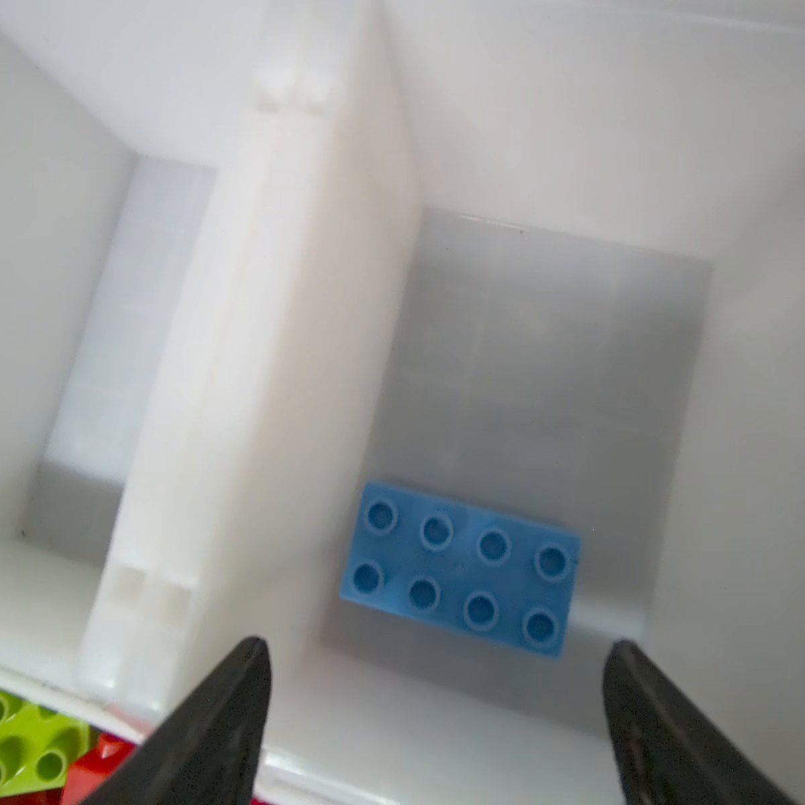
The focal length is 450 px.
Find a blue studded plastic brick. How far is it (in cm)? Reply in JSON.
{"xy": [455, 565], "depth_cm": 12.4}
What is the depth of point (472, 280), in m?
0.155
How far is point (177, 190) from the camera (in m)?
0.176
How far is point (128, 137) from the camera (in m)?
0.167
